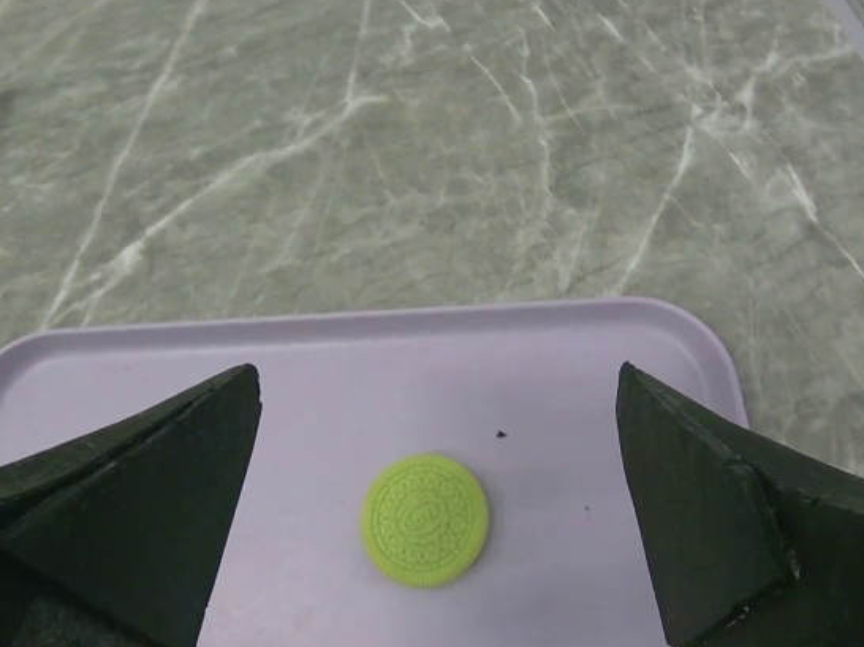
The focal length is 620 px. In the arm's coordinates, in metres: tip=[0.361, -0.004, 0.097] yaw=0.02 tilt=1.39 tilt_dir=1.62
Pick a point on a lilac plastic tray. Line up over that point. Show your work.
Lilac plastic tray: at (554, 609)
Going straight down, the gripper lands at: (472, 471)
Offset right in the image ≈ 0.026 m
Offset up in the image ≈ -0.044 m
Image right, in the arm's axes = (cos(yaw), sin(yaw)) = (cos(0.02), sin(0.02)) = (1.000, 0.020)
Image up, in the arm's axes = (-sin(yaw), cos(yaw)) = (-0.020, 1.000)
Move = offset right × image right + offset up × image up = 0.026 × (1.000, 0.020) + (-0.044) × (-0.020, 1.000) = (0.027, -0.043) m
Goal = tip + move = (0.361, -0.004) + (0.027, -0.043) = (0.388, -0.047) m
Distance to move = √(0.027² + (-0.043)²) = 0.051 m
Lined up already (within 0.02 m)? 0.051 ≥ 0.02, so no
